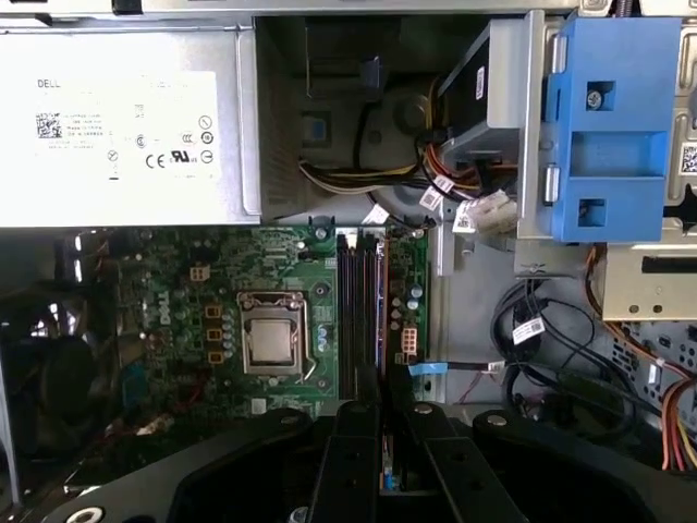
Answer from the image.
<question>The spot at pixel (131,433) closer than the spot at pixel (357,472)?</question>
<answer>no</answer>
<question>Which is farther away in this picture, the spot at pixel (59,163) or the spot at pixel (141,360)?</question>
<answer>the spot at pixel (141,360)</answer>
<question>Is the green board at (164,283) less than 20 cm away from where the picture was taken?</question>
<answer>no</answer>
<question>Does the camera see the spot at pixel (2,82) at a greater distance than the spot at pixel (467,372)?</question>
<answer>no</answer>
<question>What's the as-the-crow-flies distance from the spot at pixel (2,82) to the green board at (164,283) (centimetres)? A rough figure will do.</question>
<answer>18 cm</answer>
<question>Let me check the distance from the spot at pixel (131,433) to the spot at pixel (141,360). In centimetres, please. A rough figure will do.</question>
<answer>6 cm</answer>
